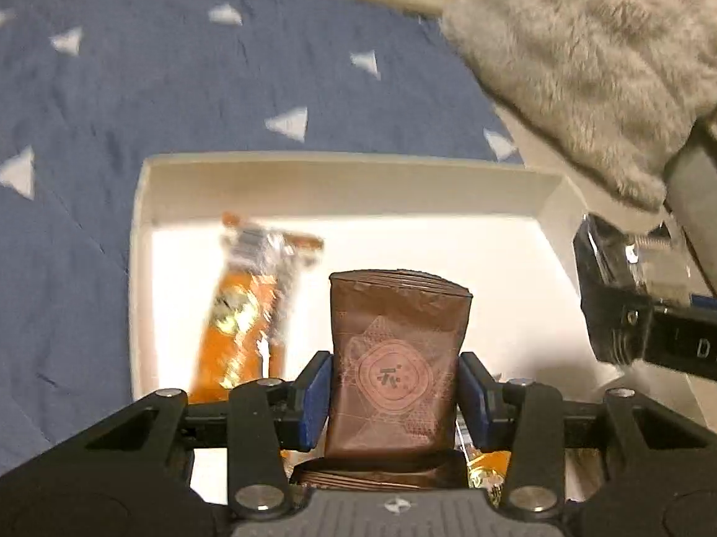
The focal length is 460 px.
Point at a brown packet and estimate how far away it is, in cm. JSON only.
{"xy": [398, 324], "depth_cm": 14.0}
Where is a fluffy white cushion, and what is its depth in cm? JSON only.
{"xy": [608, 17], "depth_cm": 41.2}
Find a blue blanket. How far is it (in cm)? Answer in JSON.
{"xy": [54, 83], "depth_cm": 27.6}
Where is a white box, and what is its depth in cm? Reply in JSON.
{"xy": [495, 229], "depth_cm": 37.5}
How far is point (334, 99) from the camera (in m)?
0.389
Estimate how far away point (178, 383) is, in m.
0.214
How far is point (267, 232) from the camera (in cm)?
25.5
